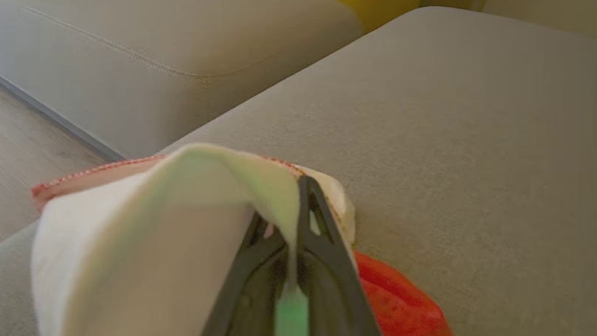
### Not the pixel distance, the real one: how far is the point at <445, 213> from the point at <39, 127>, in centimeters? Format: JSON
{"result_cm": 98.9}

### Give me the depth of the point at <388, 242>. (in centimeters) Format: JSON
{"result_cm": 26.0}

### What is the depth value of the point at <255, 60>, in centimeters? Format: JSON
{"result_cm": 52.1}

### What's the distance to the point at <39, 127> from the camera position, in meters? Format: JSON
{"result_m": 0.898}

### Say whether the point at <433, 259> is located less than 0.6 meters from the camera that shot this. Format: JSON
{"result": true}

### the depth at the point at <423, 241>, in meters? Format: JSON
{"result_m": 0.263}

